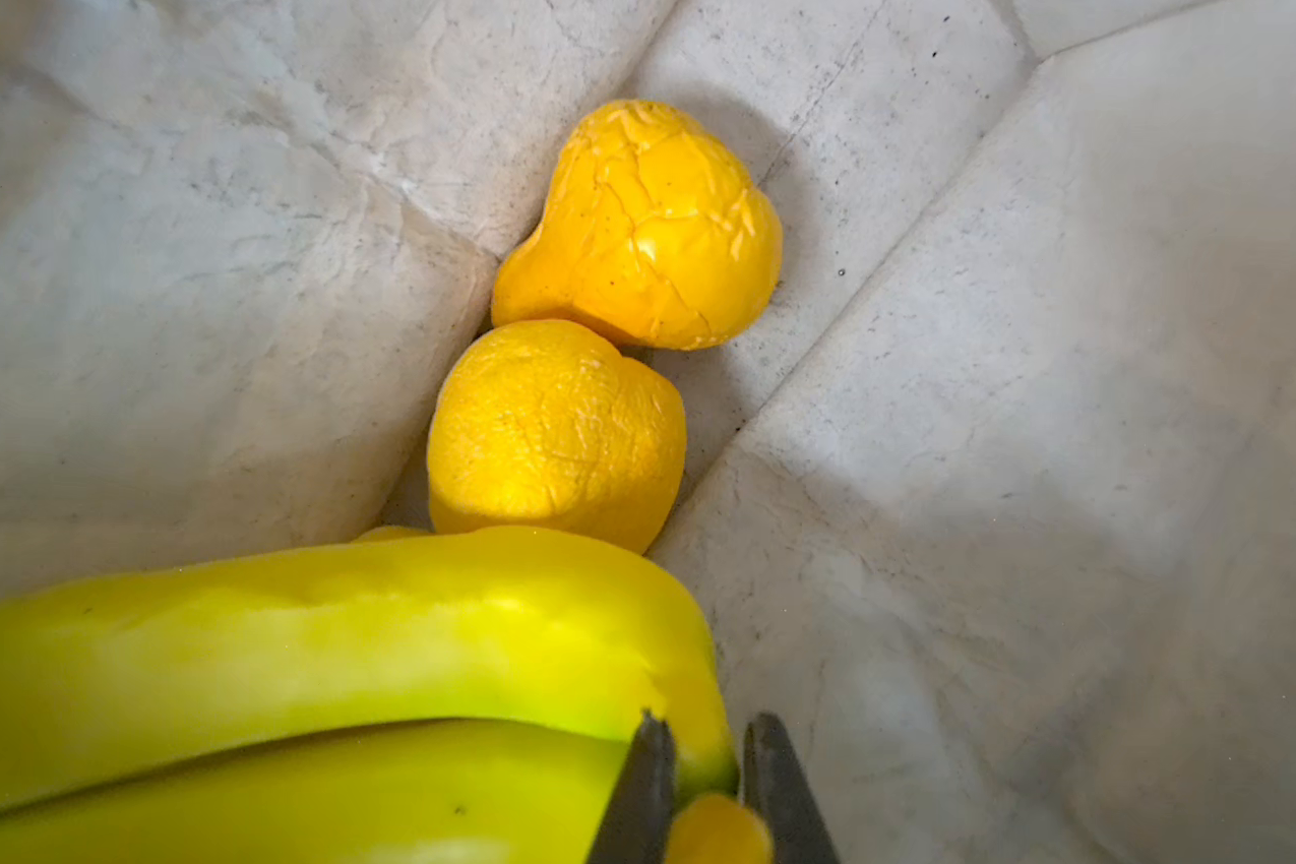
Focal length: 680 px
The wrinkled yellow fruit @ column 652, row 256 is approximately 5.8 cm in width.
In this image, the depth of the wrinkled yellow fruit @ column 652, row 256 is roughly 15.8 cm.
